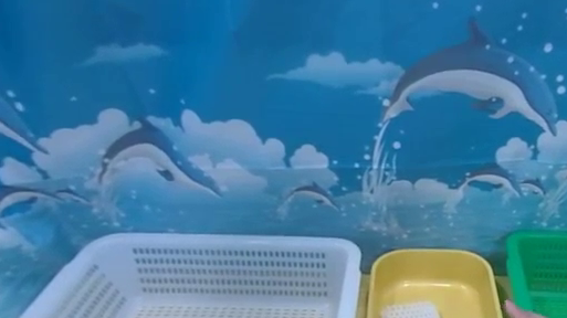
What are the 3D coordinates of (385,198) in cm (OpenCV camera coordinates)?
(12.6, 5.3, 65.8)

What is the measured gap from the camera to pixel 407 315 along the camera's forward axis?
0.656 meters

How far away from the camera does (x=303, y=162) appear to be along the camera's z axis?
2.119 ft

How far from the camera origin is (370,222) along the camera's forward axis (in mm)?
693

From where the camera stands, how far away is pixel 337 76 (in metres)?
0.568

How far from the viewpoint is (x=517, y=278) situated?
584mm

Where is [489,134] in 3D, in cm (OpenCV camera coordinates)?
(23.3, -3.5, 58.0)

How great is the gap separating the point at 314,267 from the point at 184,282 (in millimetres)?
185

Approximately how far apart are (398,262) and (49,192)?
17.33 inches

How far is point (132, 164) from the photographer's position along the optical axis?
0.723 meters

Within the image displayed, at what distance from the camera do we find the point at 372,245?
0.738 m

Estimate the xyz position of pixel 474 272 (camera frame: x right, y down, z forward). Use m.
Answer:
(0.257, 0.171, 0.676)

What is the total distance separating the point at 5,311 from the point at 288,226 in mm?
348

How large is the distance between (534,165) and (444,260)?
19.5 centimetres

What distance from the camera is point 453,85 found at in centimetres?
54.9

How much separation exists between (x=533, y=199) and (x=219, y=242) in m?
0.422

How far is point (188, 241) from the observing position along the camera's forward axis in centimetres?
74.5
